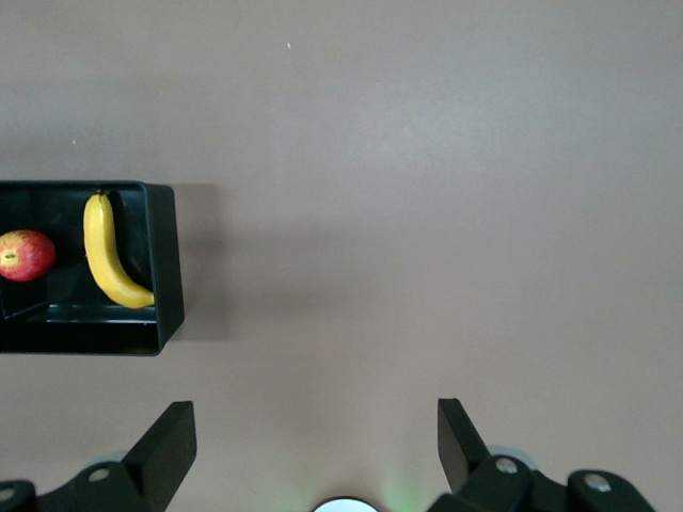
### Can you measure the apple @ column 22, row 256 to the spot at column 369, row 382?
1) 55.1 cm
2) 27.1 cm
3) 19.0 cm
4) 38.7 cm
1

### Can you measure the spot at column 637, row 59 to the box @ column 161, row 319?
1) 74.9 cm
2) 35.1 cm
1

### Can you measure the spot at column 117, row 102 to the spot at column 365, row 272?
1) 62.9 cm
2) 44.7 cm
2

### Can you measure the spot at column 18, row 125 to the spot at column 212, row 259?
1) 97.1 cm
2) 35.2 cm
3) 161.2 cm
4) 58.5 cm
2

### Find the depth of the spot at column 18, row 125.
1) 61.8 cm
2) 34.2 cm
1

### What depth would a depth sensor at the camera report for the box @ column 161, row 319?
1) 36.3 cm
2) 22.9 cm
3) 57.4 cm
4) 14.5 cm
3

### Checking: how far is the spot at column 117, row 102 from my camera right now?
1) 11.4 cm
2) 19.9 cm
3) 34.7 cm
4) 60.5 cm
4

